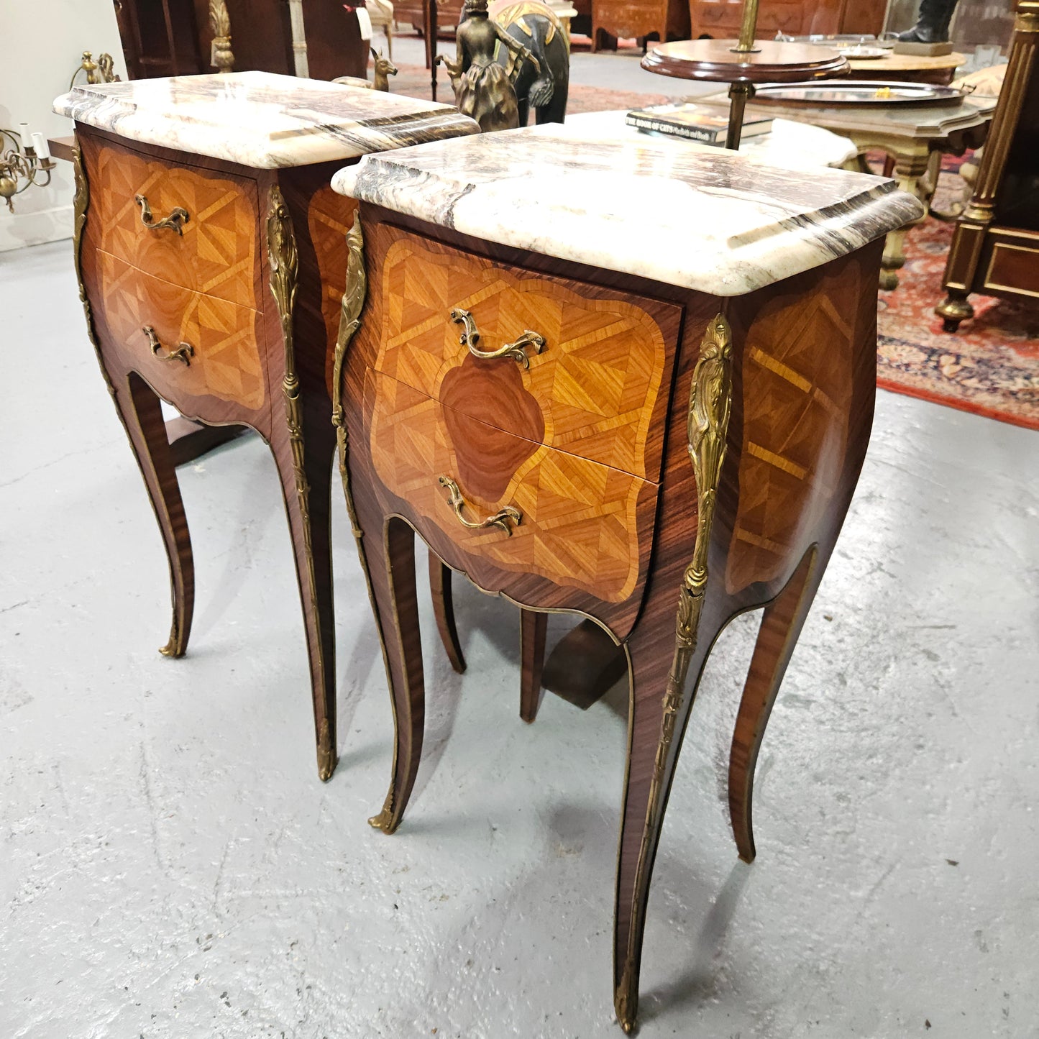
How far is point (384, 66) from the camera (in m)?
1.56
